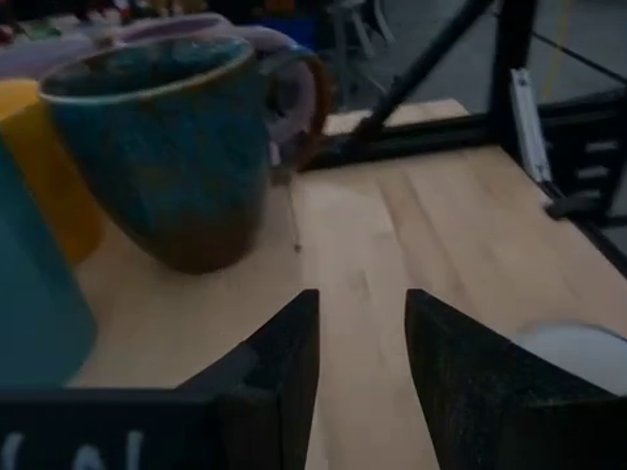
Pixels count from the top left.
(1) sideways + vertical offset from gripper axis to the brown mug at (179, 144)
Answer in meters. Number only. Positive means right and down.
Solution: [-0.078, -0.031]
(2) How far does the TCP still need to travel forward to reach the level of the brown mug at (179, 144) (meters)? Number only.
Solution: 0.095
